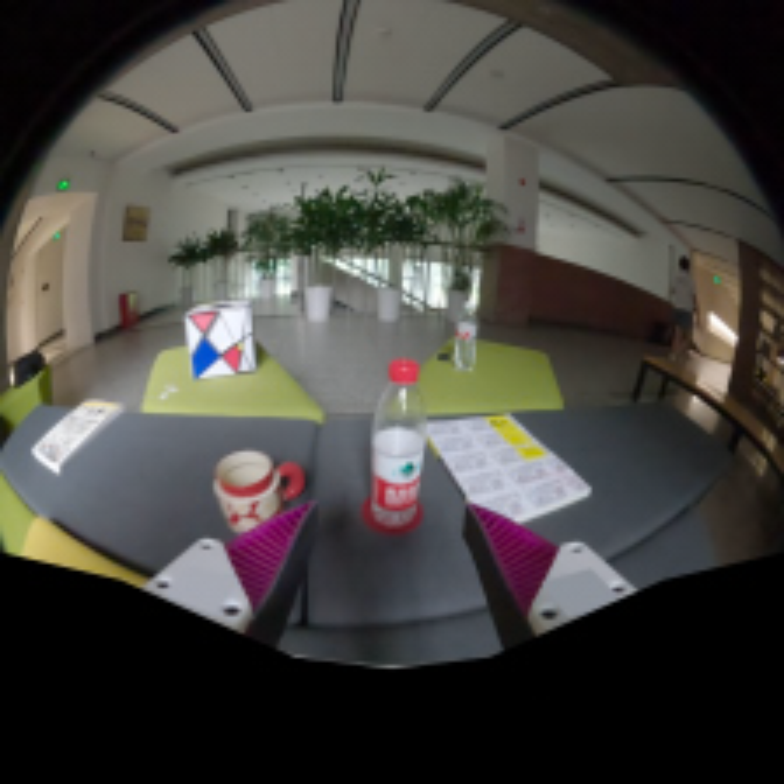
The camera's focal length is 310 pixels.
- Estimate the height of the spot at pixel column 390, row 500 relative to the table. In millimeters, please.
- Roughly 60 mm
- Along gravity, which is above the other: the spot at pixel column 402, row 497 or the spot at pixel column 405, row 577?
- The spot at pixel column 402, row 497
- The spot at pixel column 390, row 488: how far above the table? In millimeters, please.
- Roughly 81 mm
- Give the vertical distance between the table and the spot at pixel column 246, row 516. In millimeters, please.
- Roughly 50 mm
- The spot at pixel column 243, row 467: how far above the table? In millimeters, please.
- Roughly 77 mm
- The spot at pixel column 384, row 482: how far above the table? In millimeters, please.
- Roughly 88 mm
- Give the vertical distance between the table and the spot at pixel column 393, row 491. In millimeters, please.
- Roughly 76 mm
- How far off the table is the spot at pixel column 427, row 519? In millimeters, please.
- Roughly 0 mm
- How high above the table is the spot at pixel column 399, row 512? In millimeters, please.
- Roughly 36 mm
